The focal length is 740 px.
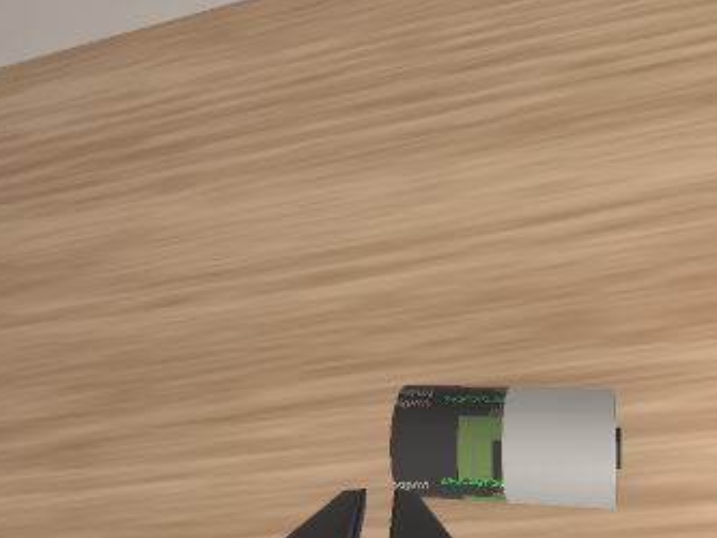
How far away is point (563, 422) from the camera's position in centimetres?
19.1

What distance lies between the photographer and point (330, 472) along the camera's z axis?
241 millimetres

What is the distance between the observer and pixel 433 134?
264 mm

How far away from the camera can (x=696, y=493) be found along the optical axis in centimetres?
20.4
